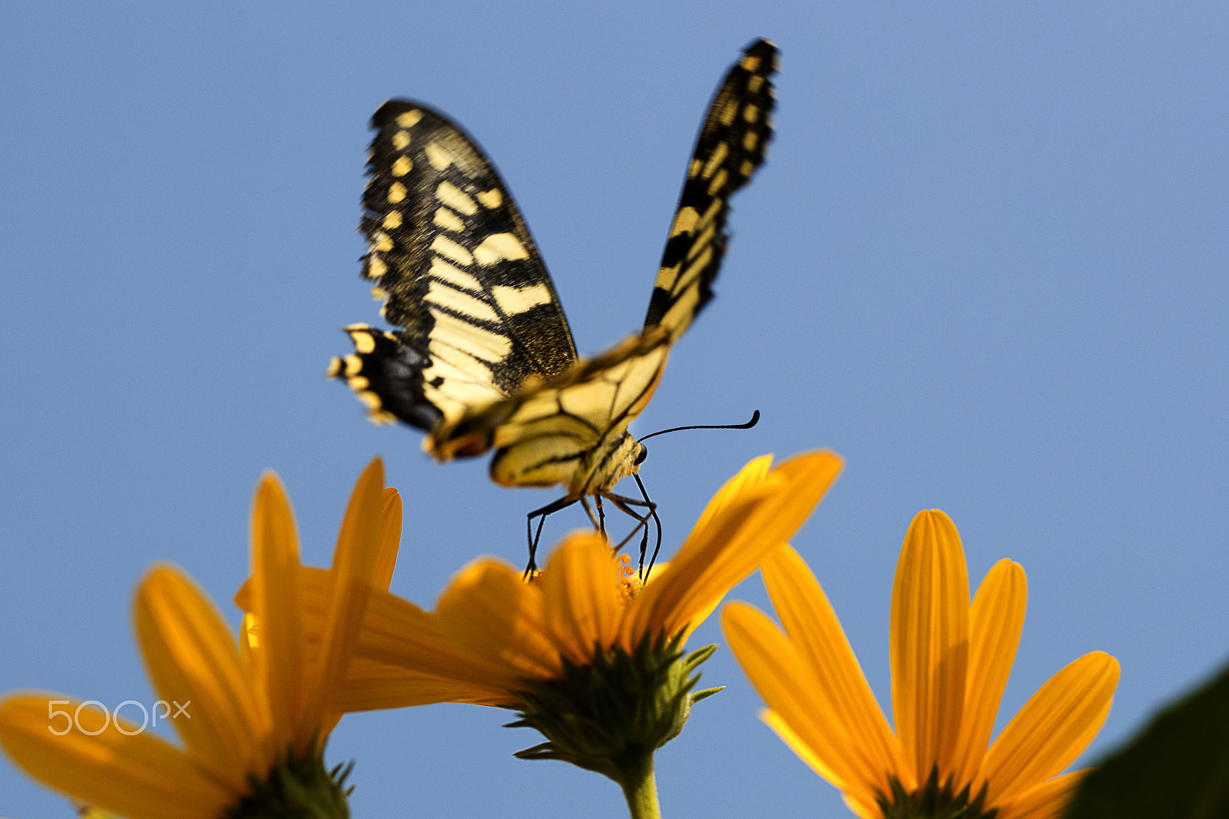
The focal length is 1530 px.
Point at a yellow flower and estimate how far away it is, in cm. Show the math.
Location: (573, 600)
Endpoints: (344, 692), (839, 471)
Size in the image = √((839 - 344)² + (692 - 471)²) = 542 px
Real size ≈ 5.1 cm
Depth = focal length · real size / size in the image = 1530 · 5.1 / 542 = 14.4 cm
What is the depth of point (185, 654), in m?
0.126
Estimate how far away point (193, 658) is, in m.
0.127
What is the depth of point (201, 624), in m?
0.126
